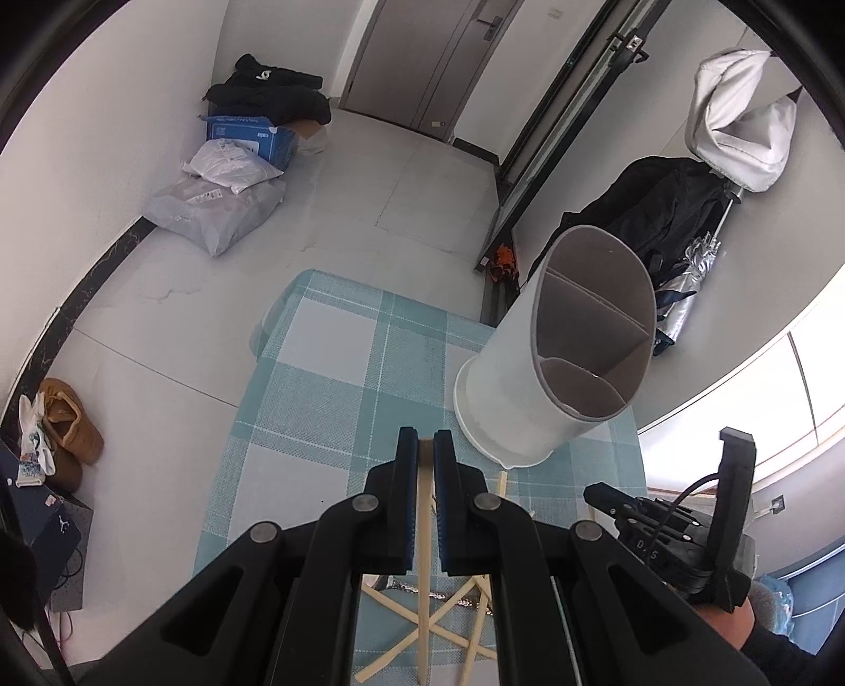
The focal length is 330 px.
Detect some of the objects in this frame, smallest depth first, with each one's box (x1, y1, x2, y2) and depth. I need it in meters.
white utensil holder: [454, 226, 656, 469]; 0.235 m
black jacket: [528, 157, 728, 285]; 0.344 m
silver umbrella: [653, 186, 744, 356]; 0.371 m
white plastic bag: [144, 176, 286, 256]; 0.700 m
white plastic bag: [189, 139, 283, 195]; 0.753 m
blue cardboard box: [203, 116, 296, 171]; 0.874 m
white plastic bag: [296, 125, 330, 156]; 1.255 m

